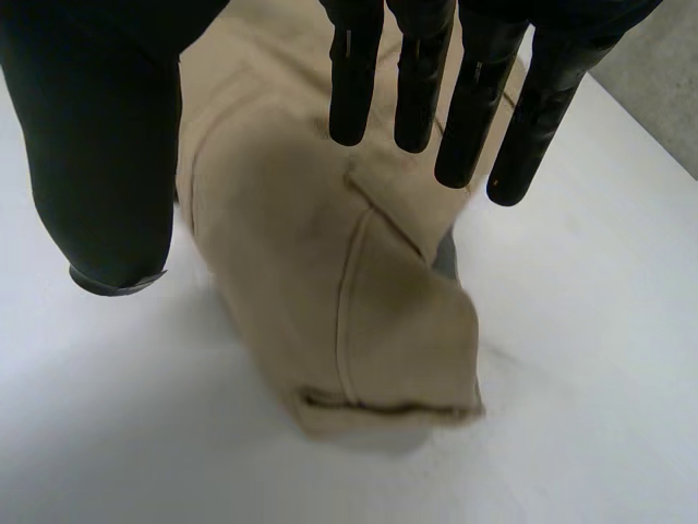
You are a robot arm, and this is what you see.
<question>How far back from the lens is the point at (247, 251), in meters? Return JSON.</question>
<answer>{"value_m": 0.186}</answer>
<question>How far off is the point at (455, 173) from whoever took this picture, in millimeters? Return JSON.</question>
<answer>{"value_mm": 147}</answer>
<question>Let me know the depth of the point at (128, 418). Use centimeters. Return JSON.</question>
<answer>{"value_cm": 13.4}</answer>
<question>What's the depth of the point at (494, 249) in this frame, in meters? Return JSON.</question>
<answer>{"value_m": 0.262}</answer>
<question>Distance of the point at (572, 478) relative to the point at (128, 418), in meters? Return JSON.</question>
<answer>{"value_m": 0.189}</answer>
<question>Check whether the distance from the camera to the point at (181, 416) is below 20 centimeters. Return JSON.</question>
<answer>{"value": true}</answer>
